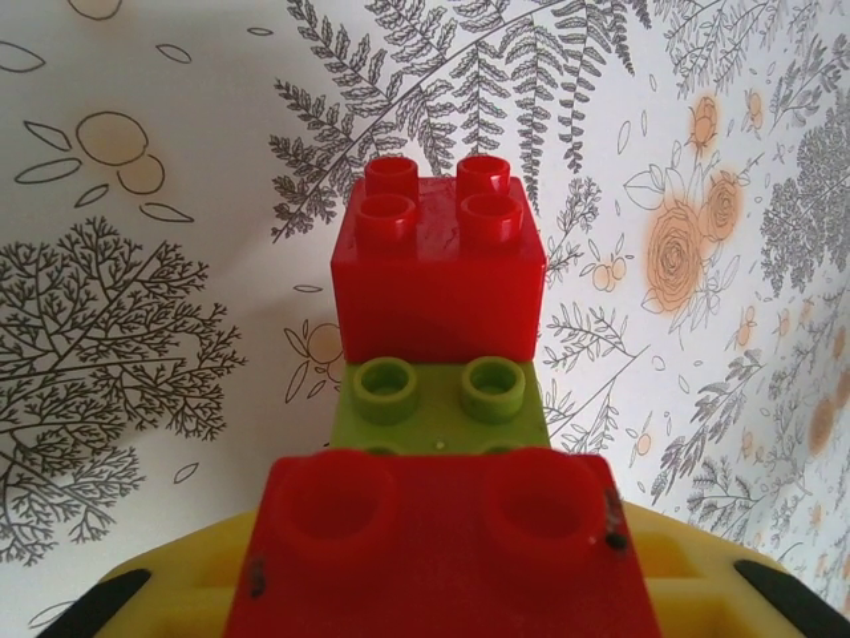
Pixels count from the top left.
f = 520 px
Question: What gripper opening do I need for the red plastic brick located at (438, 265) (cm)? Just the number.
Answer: 3

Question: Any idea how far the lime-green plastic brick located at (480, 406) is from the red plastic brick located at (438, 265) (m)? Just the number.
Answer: 0.02

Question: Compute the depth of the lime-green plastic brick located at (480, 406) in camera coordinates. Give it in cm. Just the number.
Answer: 8

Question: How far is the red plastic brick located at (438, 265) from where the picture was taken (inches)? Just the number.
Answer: 3

